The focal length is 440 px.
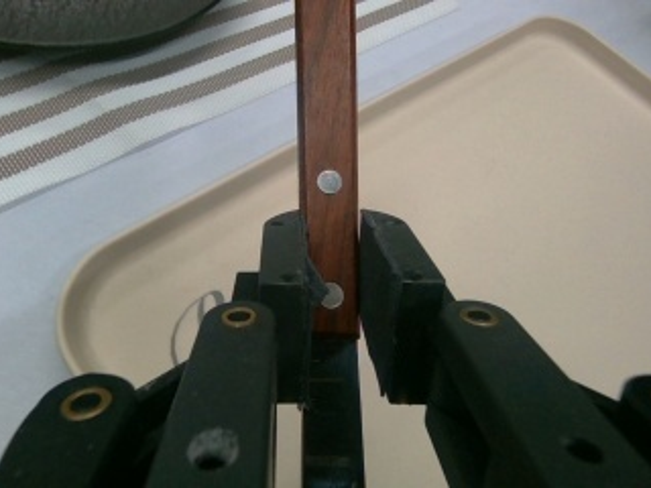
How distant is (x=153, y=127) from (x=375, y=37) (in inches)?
6.32

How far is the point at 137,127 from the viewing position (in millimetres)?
207

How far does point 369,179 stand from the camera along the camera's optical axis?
0.737 ft

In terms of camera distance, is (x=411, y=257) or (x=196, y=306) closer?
(x=411, y=257)

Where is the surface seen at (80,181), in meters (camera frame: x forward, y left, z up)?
(0.187, 0.109, 0.028)

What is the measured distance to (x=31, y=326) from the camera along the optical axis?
15.4 centimetres

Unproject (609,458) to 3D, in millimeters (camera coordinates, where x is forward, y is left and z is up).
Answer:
(50, -30, -23)

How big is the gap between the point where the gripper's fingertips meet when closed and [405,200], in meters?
0.12

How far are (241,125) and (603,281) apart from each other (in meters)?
0.20

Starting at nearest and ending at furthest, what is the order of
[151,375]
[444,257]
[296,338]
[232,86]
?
[296,338], [151,375], [444,257], [232,86]

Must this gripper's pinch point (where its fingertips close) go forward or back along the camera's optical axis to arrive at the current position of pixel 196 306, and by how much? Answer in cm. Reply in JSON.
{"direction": "forward", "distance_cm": 5.9}

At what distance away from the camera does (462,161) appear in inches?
9.78

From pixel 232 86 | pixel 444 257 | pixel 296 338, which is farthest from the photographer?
pixel 232 86

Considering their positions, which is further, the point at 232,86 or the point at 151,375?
the point at 232,86

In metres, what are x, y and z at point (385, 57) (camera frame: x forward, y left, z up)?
(0.283, -0.037, 0.118)

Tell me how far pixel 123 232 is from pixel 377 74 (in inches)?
7.23

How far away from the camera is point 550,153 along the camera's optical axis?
0.27 meters

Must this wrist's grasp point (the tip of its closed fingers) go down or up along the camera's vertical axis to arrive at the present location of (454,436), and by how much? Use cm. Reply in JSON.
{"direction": "down", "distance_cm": 2.9}

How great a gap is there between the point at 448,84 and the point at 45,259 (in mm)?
240

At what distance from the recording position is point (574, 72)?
314 millimetres

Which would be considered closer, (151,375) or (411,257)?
(411,257)

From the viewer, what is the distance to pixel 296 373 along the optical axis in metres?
0.08

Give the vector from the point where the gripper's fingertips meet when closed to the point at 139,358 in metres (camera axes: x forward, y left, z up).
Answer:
(0.044, 0.068, -0.040)

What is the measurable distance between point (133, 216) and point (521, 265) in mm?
185

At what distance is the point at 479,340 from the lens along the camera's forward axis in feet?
0.23

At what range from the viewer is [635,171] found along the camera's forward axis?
0.28 meters

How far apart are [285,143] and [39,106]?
0.12 metres
